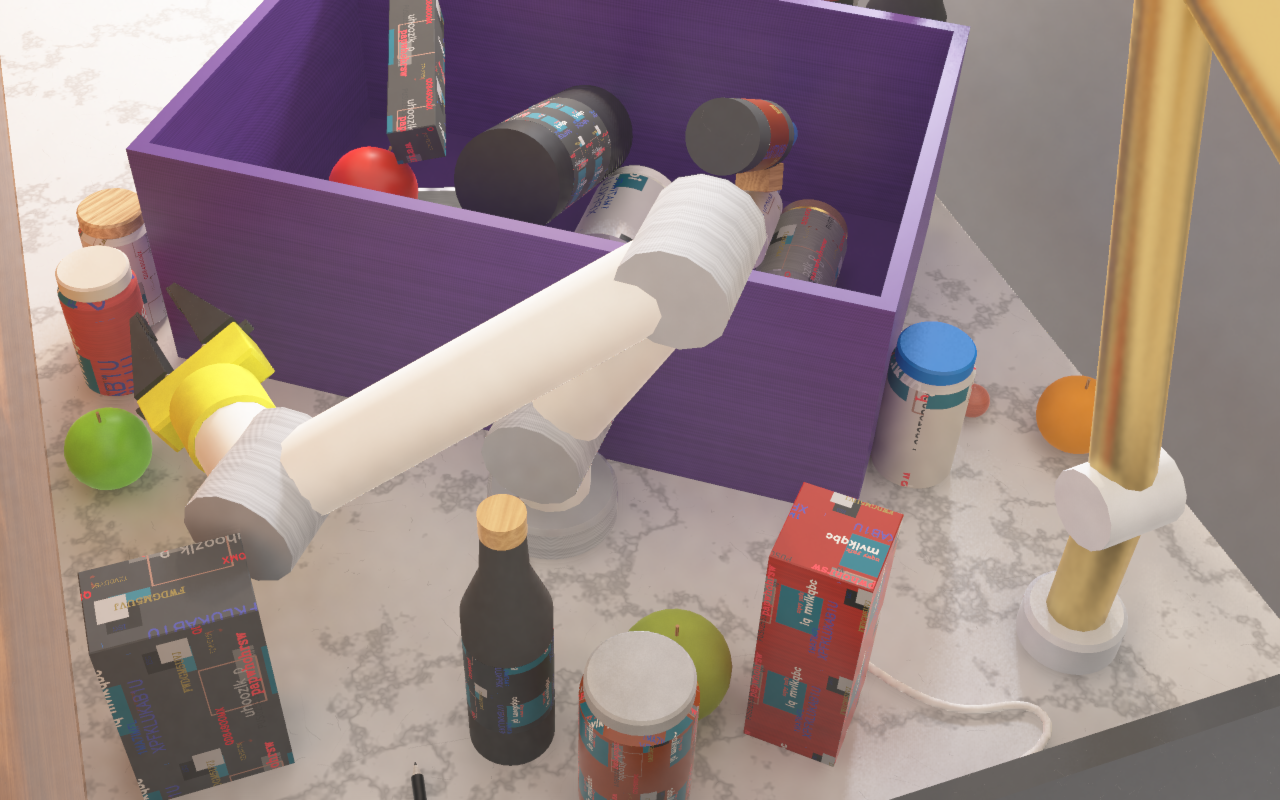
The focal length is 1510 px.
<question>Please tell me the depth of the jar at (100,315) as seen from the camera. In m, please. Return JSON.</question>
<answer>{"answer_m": 1.21}</answer>
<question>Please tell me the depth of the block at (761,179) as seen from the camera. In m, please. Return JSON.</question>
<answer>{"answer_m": 1.32}</answer>
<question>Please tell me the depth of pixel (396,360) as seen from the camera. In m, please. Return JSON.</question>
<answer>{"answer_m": 1.24}</answer>
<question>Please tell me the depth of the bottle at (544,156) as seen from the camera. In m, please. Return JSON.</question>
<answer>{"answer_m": 1.17}</answer>
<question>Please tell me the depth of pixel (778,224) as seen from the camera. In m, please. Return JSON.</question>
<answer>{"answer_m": 1.37}</answer>
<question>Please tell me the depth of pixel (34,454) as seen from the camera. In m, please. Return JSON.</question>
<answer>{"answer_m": 1.41}</answer>
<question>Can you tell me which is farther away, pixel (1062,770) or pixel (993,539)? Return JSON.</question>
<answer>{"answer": "pixel (993,539)"}</answer>
